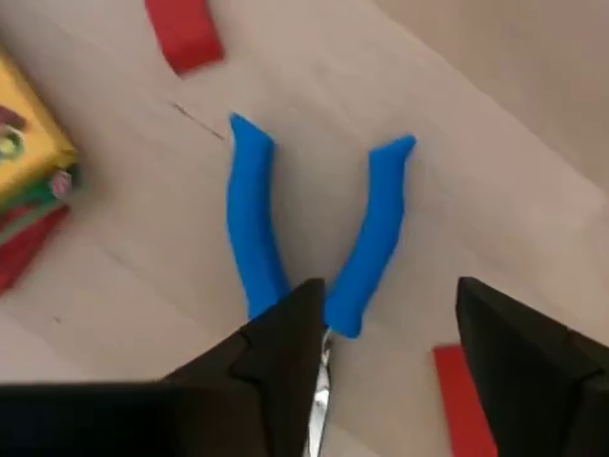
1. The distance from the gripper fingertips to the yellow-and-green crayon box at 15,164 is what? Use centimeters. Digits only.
14.0
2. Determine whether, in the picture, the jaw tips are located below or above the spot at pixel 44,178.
Below.
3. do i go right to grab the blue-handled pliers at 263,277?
No.
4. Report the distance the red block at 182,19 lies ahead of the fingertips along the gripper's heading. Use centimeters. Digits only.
6.5
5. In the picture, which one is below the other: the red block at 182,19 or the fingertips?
The fingertips.
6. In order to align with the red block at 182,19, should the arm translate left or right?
left
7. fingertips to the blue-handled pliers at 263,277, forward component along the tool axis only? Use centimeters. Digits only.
3.5
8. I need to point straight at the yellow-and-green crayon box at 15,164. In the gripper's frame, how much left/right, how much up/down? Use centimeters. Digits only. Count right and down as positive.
[-13.0, -2.6]
